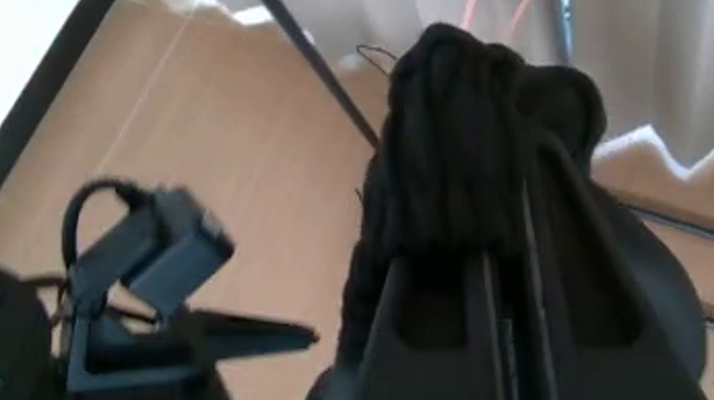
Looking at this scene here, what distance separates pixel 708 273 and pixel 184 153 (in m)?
1.25

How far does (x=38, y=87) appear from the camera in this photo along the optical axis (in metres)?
1.89

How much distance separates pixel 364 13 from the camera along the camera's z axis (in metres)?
1.34

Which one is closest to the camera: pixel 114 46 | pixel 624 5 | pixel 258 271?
pixel 624 5

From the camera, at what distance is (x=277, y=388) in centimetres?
145.4

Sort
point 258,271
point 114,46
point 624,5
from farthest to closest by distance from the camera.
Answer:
point 114,46
point 258,271
point 624,5

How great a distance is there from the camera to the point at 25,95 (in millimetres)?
1869

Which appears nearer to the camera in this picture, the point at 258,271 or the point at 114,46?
the point at 258,271

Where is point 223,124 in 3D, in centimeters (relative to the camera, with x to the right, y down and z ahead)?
(-32.8, -19.1, 174.5)

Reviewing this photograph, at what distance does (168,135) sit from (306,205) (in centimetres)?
46.1

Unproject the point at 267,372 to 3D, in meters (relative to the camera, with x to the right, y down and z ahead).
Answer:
(-0.183, 0.365, 1.473)

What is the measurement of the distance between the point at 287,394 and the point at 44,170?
0.95 meters

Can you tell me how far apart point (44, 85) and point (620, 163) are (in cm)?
151.3

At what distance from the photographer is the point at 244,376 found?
1485mm

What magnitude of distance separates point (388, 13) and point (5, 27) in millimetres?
1043

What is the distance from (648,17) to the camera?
948 mm

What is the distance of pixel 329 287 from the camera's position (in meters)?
1.49

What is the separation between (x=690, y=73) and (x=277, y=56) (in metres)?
1.09

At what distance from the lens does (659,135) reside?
129.0 centimetres

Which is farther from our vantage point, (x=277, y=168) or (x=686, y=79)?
(x=277, y=168)

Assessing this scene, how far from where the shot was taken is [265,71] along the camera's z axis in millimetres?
1766

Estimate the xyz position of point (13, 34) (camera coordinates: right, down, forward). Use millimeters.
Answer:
(-858, -422, 1789)
